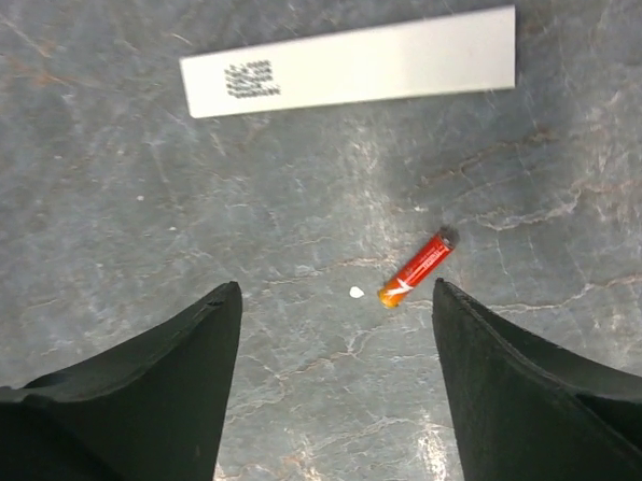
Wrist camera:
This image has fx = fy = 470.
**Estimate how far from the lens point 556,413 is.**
Depth: 6.4cm.

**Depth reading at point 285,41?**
Around 20.4cm.

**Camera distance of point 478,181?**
It's about 19.5cm away.

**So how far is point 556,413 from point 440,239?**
Roughly 14.4cm.

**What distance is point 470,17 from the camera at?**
Looks like 17.4cm.

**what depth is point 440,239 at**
20.4cm, roughly.

